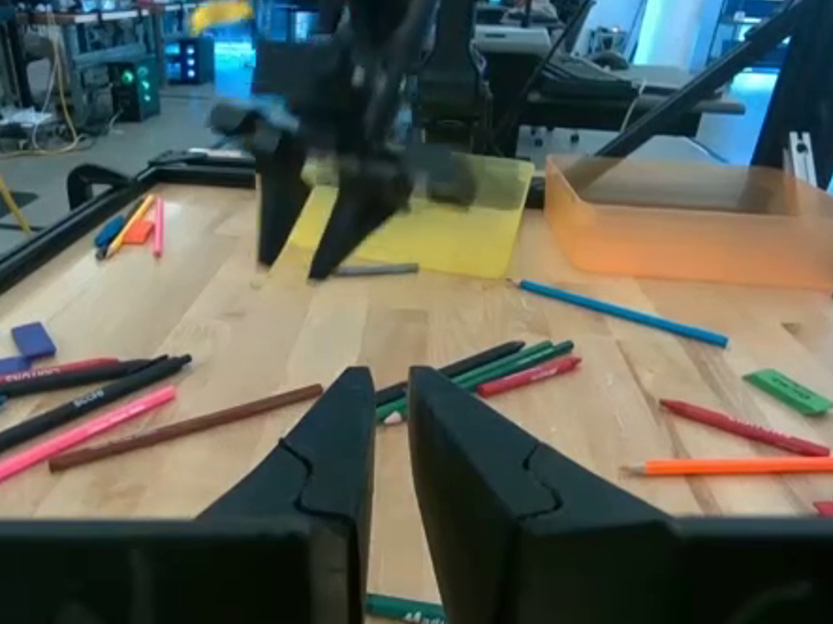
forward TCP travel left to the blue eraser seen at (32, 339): 29.2cm
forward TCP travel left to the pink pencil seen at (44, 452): 18.3cm
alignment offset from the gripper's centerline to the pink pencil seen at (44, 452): Left by 16.9cm and down by 13.8cm
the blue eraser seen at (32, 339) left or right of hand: Left
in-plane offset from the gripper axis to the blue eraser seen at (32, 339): Left by 22.4cm and down by 12.1cm
